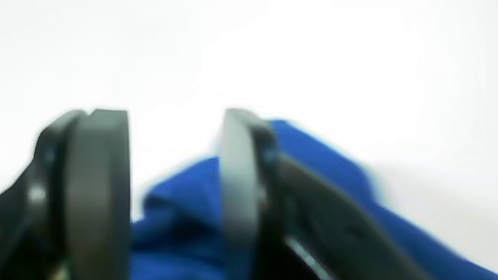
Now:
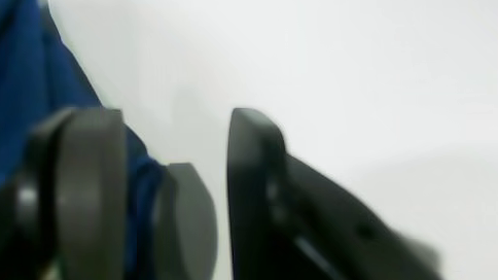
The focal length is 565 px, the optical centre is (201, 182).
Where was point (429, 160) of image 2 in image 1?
out of view
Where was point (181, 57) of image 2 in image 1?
out of view
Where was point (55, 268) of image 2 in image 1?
on the gripper
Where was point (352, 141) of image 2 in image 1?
out of view
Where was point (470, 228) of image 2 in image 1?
out of view
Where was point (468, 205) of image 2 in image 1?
out of view
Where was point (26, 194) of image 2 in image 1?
on the gripper
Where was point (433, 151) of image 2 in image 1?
out of view
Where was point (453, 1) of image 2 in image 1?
out of view
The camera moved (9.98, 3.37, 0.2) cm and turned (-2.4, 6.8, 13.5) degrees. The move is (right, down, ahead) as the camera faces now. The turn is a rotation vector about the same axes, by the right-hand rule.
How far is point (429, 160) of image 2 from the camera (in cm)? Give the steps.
In image 1: out of view, so can't triangulate
Depth by eye ≈ 14.6 cm
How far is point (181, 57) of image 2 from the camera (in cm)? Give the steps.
In image 1: out of view, so can't triangulate
Depth by eye ≈ 17.9 cm
